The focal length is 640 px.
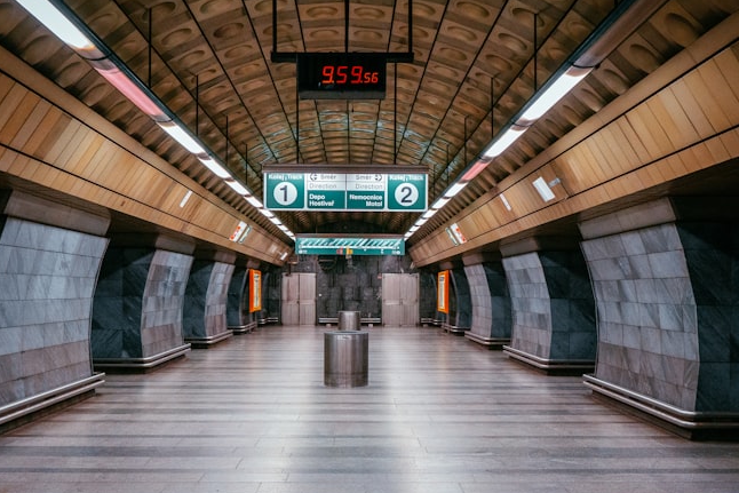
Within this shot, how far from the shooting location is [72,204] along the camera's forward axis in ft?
28.7

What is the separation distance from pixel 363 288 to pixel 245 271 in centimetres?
964

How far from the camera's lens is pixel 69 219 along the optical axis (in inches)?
360

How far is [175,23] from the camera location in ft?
24.1

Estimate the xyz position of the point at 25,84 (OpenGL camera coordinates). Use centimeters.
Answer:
(-317, 149, -588)

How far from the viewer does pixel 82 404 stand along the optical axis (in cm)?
972

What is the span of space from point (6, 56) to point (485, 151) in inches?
206

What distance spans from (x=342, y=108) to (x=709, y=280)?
25.7 feet

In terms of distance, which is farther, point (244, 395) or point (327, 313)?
point (327, 313)

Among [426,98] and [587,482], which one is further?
[426,98]

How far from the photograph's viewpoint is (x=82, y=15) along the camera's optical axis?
20.5ft

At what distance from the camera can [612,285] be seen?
10.4 m

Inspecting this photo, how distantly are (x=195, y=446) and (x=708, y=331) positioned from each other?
245 inches

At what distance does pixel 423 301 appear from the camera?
3432 centimetres

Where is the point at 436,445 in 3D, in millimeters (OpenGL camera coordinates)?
(754, -2257, -7121)

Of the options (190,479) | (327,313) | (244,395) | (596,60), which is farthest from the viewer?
(327,313)

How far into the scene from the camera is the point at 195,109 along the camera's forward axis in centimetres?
1029

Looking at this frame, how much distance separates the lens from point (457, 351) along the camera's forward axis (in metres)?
19.0

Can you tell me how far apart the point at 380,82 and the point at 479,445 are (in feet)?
13.4

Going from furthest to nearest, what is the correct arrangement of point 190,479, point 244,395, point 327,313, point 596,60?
point 327,313 → point 244,395 → point 190,479 → point 596,60

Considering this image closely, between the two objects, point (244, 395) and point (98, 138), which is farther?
point (244, 395)

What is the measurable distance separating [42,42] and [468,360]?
42.5 feet

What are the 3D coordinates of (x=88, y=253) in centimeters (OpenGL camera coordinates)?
(-468, -12, -1046)
